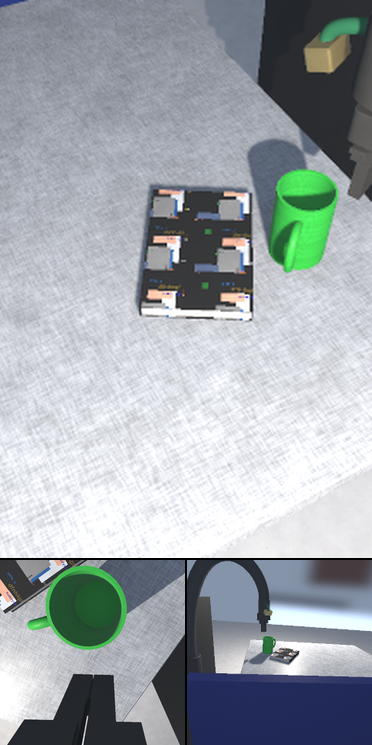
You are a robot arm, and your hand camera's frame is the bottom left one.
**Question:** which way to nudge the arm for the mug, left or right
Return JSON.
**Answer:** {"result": "left"}

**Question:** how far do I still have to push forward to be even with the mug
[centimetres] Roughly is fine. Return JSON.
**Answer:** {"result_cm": 12}

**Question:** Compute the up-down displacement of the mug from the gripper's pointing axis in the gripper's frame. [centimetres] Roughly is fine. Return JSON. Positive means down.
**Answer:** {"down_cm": -5}

